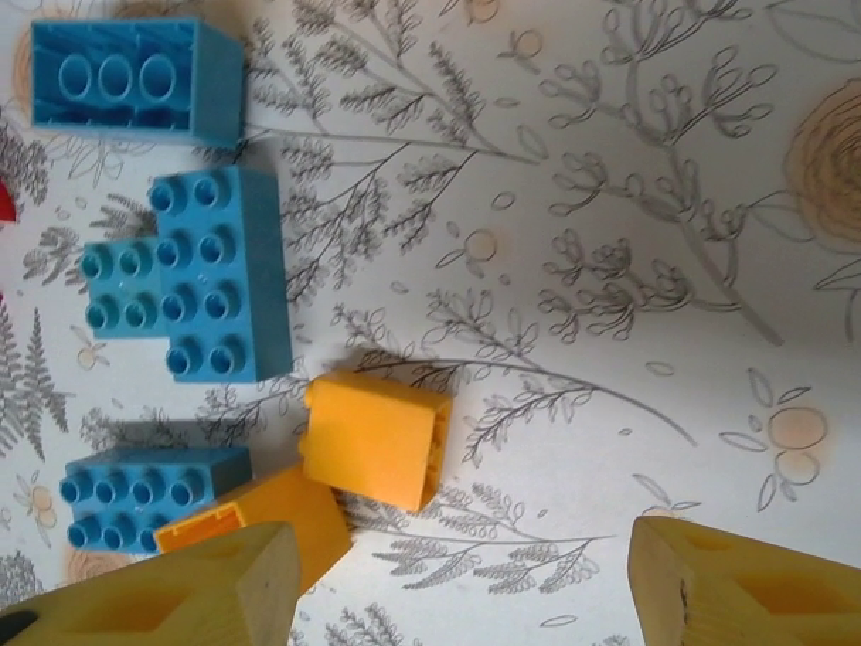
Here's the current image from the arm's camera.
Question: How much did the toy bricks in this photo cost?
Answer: The photo doesn't show what the bricks cost, so I can't tell.

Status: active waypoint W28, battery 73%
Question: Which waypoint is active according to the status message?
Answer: The active waypoint is W28.

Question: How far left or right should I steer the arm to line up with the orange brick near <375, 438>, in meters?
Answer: Roughly 0.024 meters to the left for the orange brick near <375, 438>.

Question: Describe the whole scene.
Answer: Several blue and yellow-orange toy building bricks lie on the left side of a pale surface printed with grey plants and flowers. Two yellow gripper fingers reach in from the bottom corners, and the right side of the surface is mostly clear.

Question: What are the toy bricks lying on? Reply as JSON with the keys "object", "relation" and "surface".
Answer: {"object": "toy bricks", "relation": "on", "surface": "pale surface with a printed plant pattern"}

